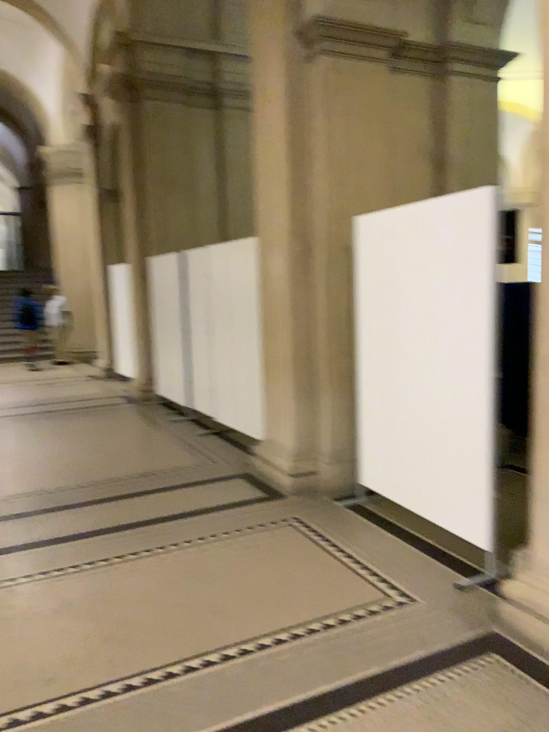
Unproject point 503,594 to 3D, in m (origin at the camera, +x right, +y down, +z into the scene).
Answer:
(0.98, 0.99, 2.61)

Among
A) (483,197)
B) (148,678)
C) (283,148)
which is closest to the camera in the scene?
(148,678)

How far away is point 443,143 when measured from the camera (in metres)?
4.64

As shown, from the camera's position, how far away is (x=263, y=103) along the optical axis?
14.1ft

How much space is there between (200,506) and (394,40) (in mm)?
3552

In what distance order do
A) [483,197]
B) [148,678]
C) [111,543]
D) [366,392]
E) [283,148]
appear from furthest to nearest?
[283,148] → [366,392] → [111,543] → [483,197] → [148,678]

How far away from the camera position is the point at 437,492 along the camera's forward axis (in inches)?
132

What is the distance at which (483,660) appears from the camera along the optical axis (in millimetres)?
2418

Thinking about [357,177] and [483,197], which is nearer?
[483,197]

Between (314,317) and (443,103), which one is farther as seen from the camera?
(443,103)

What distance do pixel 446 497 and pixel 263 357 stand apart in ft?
5.91

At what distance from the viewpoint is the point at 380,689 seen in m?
2.26

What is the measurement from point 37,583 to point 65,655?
0.72 meters

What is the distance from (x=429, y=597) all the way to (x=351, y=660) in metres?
0.63

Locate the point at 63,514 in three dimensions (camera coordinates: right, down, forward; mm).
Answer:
(-1423, 1009, 4066)

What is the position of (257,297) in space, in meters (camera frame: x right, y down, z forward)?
(-0.14, -0.50, 4.59)

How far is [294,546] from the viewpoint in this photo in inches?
137

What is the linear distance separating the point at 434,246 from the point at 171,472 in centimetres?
282

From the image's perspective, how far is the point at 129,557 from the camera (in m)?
3.40

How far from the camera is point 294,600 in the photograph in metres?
2.88

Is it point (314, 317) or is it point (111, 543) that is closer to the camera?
point (111, 543)

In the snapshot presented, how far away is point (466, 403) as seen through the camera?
10.2ft

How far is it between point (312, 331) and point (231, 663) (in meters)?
2.43
